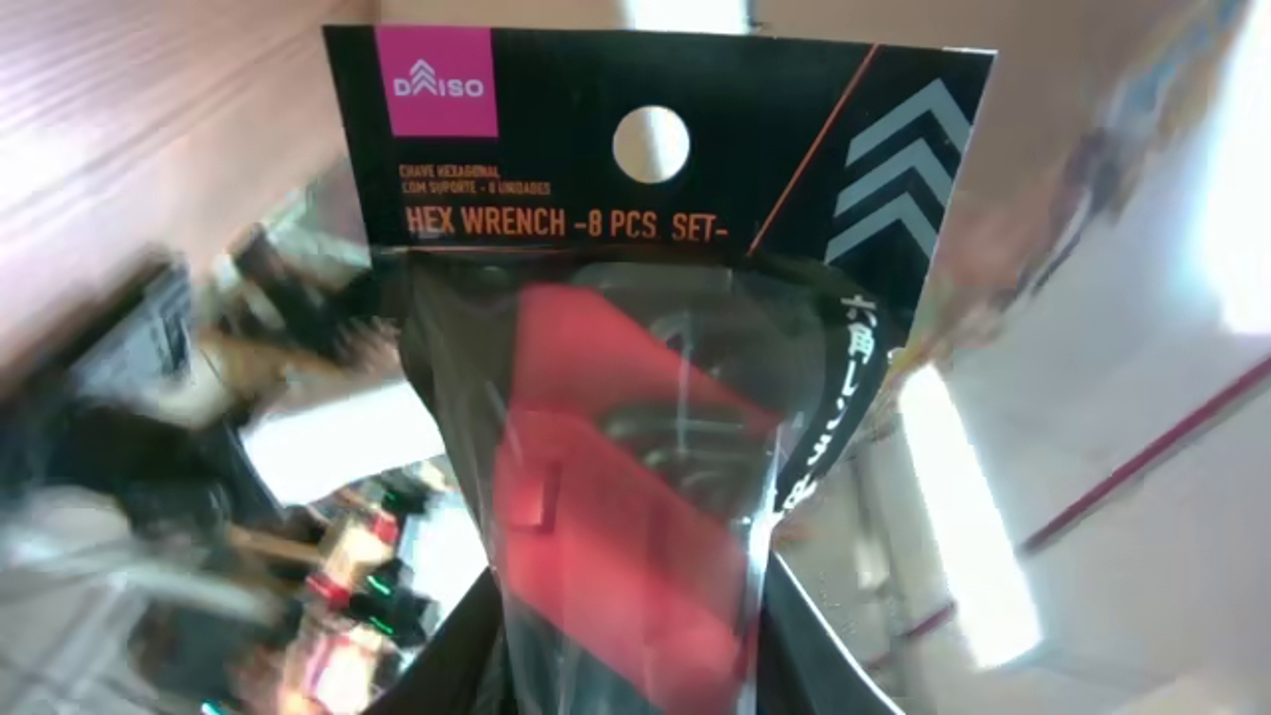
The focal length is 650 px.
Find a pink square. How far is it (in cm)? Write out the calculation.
Position in the image: (433, 58)
Endpoints: (384, 81), (493, 81)
Size in the image = 493 - 384 = 109 px
True size ≈ 1.4 cm
Depth = focal length * true size / size in the image = 650 * 1.4 / 109 = 8.3 cm
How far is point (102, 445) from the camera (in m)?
0.384
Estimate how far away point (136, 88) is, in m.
0.402
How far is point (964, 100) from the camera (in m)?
0.083
